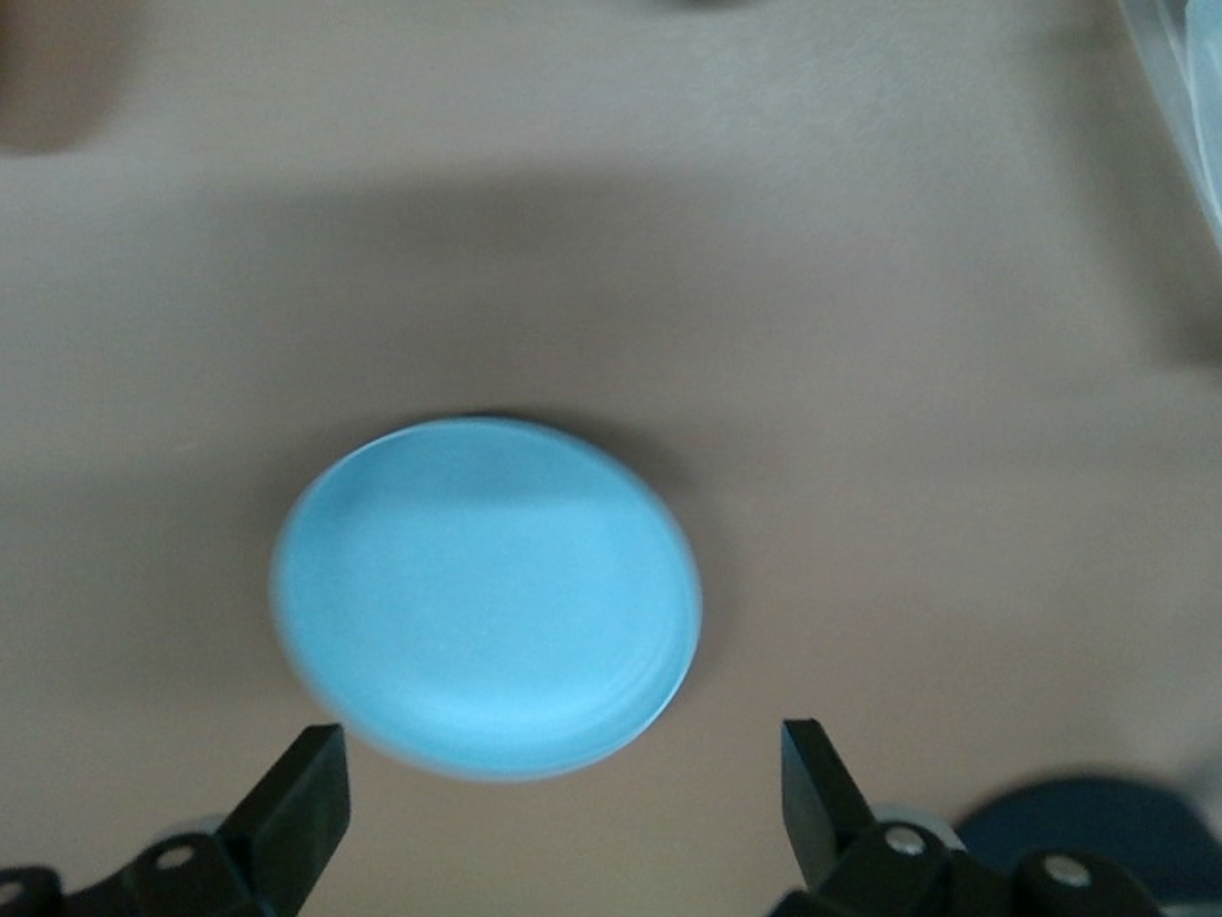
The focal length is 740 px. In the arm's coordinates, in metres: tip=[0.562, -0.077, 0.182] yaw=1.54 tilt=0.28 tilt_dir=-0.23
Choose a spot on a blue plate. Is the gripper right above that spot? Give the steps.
Blue plate: pixel (485, 591)
Where the gripper would land: (610, 430)
Error right in the picture: about -0.064 m
Error up in the picture: about -0.087 m
Picture right, in the arm's axes = (cos(yaw), sin(yaw)) = (cos(1.54), sin(1.54)) = (0.031, 1.000)
Picture up, in the arm's axes = (-sin(yaw), cos(yaw)) = (-1.000, 0.031)
Move = error right * picture right + error up * picture up = -0.064 * (0.031, 1.000) + (-0.087) * (-1.000, 0.031) = (0.085, -0.067) m
Goal = tip + move = (0.562, -0.077) + (0.085, -0.067) = (0.647, -0.144) m
Distance to move = sqrt(0.085^2 + (-0.067)^2) = 0.108 m
Lined up (within 0.02 m)? 0.108 >= 0.02, so no
